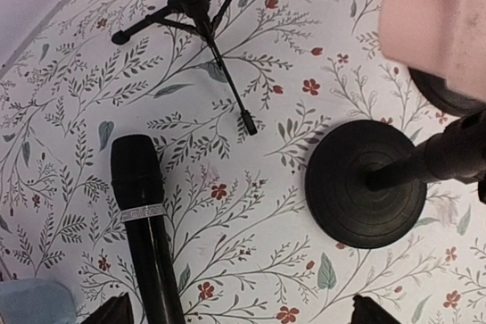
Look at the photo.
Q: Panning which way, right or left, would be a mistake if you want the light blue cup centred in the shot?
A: right
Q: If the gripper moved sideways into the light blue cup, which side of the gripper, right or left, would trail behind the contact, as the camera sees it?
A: right
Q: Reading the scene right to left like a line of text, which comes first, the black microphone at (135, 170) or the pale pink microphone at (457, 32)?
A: the pale pink microphone
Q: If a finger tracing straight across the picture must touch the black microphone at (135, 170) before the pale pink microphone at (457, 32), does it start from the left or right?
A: left
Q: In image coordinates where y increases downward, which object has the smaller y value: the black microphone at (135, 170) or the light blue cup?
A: the black microphone
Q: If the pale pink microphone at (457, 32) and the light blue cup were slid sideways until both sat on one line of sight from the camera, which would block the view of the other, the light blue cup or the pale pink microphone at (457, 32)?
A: the pale pink microphone
